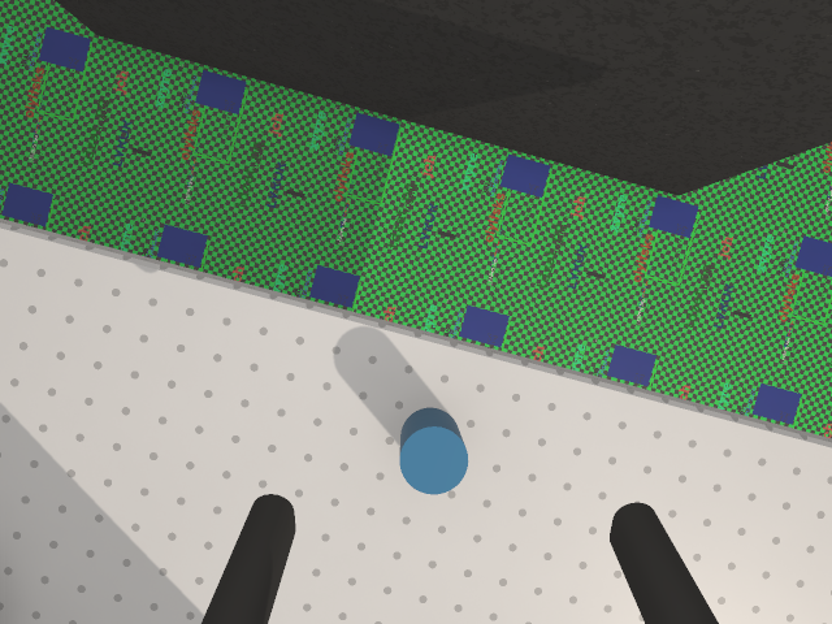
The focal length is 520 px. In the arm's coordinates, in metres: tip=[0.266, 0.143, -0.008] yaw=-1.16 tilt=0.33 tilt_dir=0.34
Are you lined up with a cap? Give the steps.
Cap: at (432, 451)
Going straight down, the gripper lands at: (442, 467)
Gap right in the picture ≈ -0.004 m
Gap up in the picture ≈ 0.005 m
Picture right, in the arm's axes = (cos(yaw), sin(yaw)) = (cos(-1.16), sin(-1.16)) = (0.399, -0.917)
Picture up, in the arm's axes = (-sin(yaw), cos(yaw)) = (0.917, 0.399)
Move = gap right × picture right + gap up × picture up = -0.004 × (0.399, -0.917) + 0.005 × (0.917, 0.399) = (0.003, 0.006) m
Target = tip + move = (0.266, 0.143) + (0.003, 0.006) = (0.269, 0.149) m
Distance to move = √(0.003² + 0.006²) = 0.007 m
Lined up (within 0.02 m)? 0.007 < 0.02, so yes
